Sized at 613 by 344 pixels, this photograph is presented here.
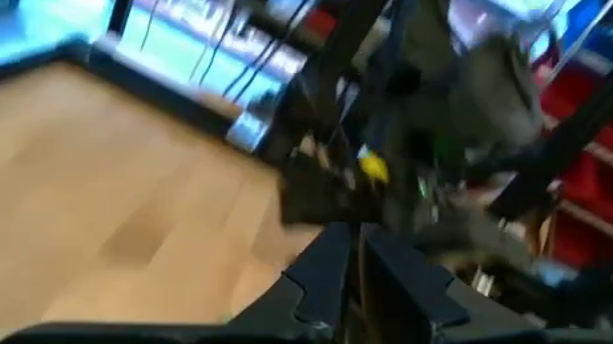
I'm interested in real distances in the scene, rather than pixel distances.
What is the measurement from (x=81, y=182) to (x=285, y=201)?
31.7cm

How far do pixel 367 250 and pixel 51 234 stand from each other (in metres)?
0.42

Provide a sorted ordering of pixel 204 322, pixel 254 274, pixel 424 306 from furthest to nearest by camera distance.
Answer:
1. pixel 254 274
2. pixel 204 322
3. pixel 424 306

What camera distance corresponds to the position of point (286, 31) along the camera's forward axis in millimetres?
942

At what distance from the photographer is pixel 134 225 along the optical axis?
470mm

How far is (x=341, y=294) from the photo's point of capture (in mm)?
69

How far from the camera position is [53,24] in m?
2.55

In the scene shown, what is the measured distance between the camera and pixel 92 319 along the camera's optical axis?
0.36m

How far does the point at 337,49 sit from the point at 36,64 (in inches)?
17.05

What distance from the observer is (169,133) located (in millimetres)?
645

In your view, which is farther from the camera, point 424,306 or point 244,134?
point 244,134

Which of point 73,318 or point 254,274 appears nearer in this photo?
point 73,318

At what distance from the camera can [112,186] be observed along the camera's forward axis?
49.9cm

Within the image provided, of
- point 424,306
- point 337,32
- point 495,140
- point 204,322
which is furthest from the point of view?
point 337,32

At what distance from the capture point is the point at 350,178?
0.27m

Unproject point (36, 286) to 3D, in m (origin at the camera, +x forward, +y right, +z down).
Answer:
(0.364, -0.232, 0.098)

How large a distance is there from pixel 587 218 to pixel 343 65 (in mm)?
2279

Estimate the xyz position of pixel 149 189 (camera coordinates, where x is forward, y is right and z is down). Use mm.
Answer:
(526, -193, 21)

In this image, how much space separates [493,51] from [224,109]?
54.8cm

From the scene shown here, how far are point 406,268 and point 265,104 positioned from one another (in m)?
0.73

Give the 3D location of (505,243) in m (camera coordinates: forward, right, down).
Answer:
(0.234, 0.108, 0.039)

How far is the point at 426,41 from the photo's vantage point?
0.36 m

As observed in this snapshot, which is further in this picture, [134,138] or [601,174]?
[601,174]
